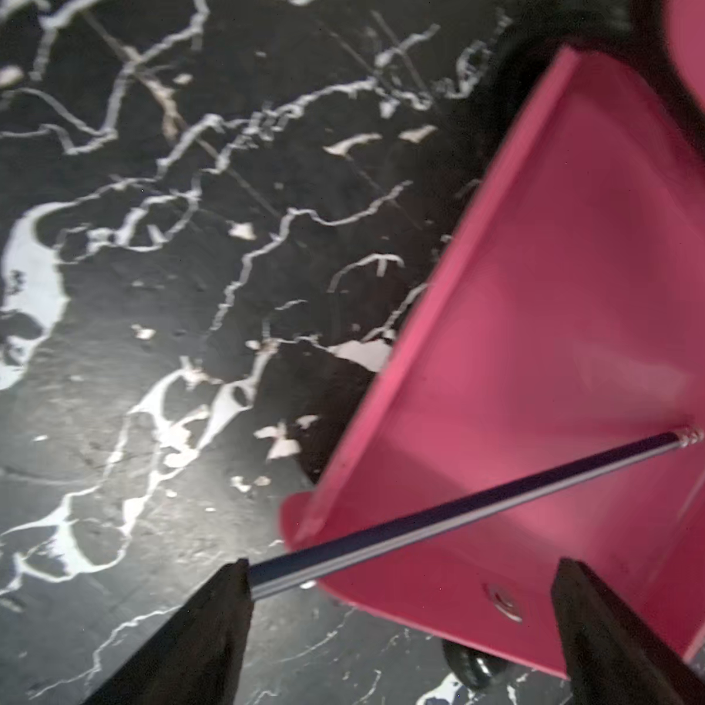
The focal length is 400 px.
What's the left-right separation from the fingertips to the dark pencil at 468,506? Right: 17 mm
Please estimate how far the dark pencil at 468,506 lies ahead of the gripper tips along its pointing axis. About 22 mm
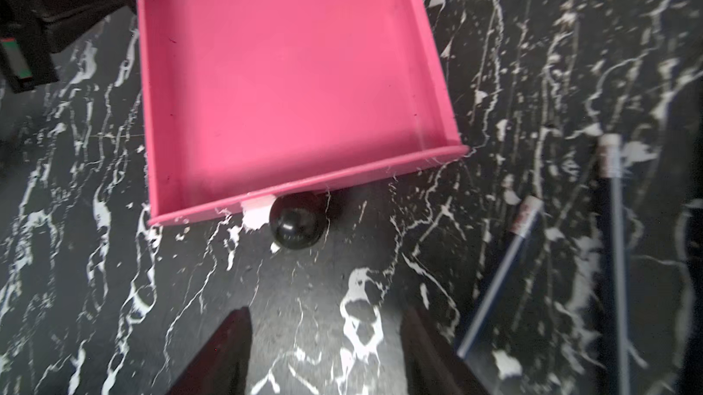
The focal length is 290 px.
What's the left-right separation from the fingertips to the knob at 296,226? Left: 17 mm
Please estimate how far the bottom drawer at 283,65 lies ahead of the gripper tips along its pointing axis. About 139 mm
